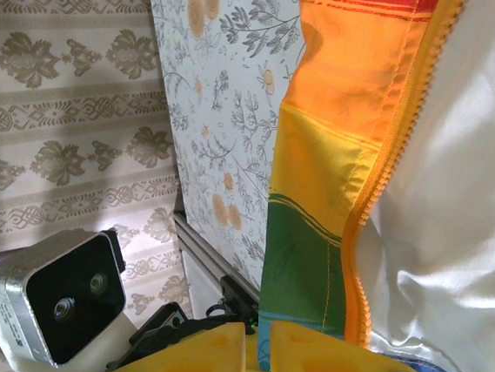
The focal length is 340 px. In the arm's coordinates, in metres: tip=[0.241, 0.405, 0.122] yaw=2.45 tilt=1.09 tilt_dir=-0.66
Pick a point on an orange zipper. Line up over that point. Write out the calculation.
Orange zipper: at (382, 174)
Where the gripper would land: (474, 243)
Gap right in the image ~ -0.042 m
Gap up in the image ~ 0.017 m
Image right, in the arm's axes = (cos(yaw), sin(yaw)) = (cos(2.45), sin(2.45)) = (-0.770, 0.638)
Image up, in the arm's axes = (-sin(yaw), cos(yaw)) = (-0.638, -0.770)
Move = gap right * image right + gap up * image up = -0.042 * (-0.770, 0.638) + 0.017 * (-0.638, -0.770) = (0.021, -0.040) m
Target = tip + move = (0.241, 0.405) + (0.021, -0.040) = (0.262, 0.365) m
Distance to move = sqrt(0.021**2 + (-0.040)**2) = 0.045 m
Lined up before moving (within 0.02 m)? 0.045 >= 0.02, so no
